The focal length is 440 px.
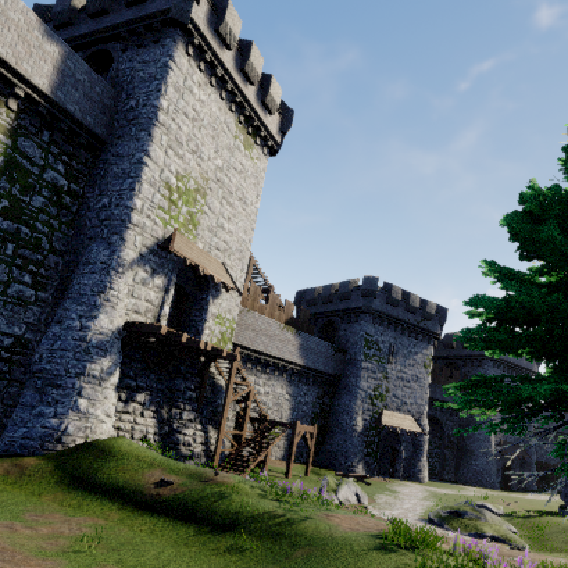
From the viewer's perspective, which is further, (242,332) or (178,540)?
(242,332)

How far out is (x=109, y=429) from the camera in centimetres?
1735

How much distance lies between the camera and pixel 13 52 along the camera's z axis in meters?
17.4

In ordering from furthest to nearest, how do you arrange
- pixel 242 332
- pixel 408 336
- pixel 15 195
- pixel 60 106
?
pixel 408 336, pixel 242 332, pixel 60 106, pixel 15 195

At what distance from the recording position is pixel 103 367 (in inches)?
676

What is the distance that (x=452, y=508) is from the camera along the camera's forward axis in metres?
19.9

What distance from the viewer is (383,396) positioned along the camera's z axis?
39.1 metres

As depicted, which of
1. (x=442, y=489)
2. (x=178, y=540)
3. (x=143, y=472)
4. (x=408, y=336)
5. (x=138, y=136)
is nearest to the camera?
(x=178, y=540)

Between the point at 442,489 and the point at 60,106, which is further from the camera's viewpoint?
the point at 442,489

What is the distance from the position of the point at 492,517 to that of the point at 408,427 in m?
20.0

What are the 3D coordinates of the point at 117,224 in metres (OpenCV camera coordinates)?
(-6.99, -2.43, 19.11)

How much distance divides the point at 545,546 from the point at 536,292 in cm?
1571

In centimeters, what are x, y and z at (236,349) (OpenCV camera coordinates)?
(-246, 349, 2309)

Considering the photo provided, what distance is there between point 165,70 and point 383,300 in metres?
26.3

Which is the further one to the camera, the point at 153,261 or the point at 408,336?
the point at 408,336

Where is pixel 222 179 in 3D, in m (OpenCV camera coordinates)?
(-3.35, -5.64, 25.23)

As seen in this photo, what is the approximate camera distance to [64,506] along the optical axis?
1264 cm

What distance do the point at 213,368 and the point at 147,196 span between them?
9968 mm

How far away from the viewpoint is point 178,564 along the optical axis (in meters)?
9.43

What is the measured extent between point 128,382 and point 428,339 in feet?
106

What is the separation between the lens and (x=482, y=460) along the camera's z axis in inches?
1808

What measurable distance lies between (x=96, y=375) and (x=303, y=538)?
10314 millimetres

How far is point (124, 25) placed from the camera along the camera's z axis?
2299 cm
